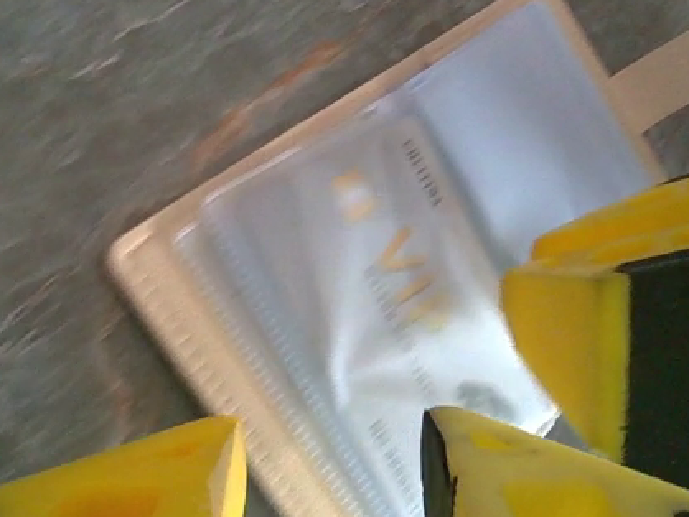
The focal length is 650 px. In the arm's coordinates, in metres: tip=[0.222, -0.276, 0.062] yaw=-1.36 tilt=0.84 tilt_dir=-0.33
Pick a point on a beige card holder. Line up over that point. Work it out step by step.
Beige card holder: pixel (178, 305)
Where the gripper would land: (216, 419)
Offset right in the picture ~ -0.010 m
Offset up in the picture ~ 0.024 m
Picture right, in the arm's axes = (cos(yaw), sin(yaw)) = (cos(-1.36), sin(-1.36)) = (0.209, -0.978)
Picture up, in the arm's axes = (-sin(yaw), cos(yaw)) = (0.978, 0.209)
Move = offset right * picture right + offset up * picture up = -0.010 * (0.209, -0.978) + 0.024 * (0.978, 0.209) = (0.021, 0.015) m
New position = tip + move = (0.222, -0.276) + (0.021, 0.015) = (0.243, -0.261) m
Distance to move = sqrt(0.021**2 + 0.015**2) = 0.026 m
Lined up before moving (within 0.02 m)? 0.026 >= 0.02, so no
